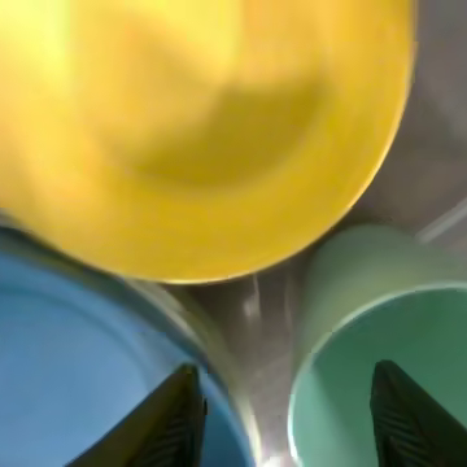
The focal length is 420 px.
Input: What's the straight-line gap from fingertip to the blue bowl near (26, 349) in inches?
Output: 5.3 inches
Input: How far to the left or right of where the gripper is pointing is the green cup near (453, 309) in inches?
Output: right by 2.7 inches
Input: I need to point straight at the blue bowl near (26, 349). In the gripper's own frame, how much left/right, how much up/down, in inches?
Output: left by 4.3 inches, down by 1.8 inches
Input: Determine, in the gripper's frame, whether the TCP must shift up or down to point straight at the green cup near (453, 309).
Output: down
